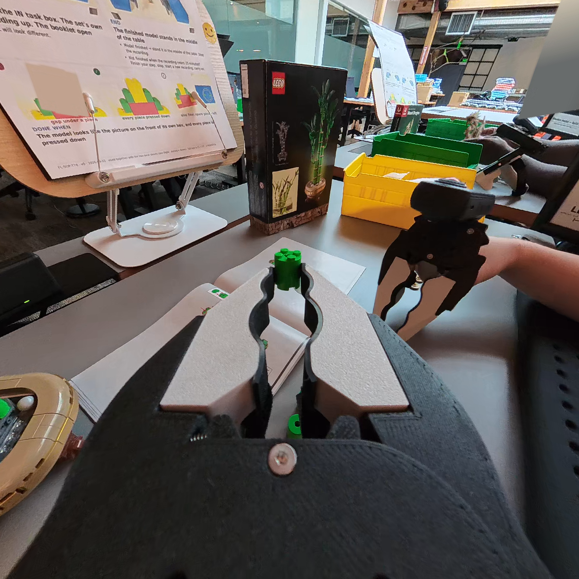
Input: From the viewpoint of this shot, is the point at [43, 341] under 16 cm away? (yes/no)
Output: No.
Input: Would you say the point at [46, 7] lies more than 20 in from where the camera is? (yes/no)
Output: No.
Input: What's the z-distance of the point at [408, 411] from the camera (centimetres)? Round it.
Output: Approx. 6 cm.
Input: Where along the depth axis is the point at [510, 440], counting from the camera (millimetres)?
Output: Approx. 226 mm.
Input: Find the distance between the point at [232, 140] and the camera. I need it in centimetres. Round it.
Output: Approx. 44 cm.
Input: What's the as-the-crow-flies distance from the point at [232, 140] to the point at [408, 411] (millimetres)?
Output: Approx. 497 mm.
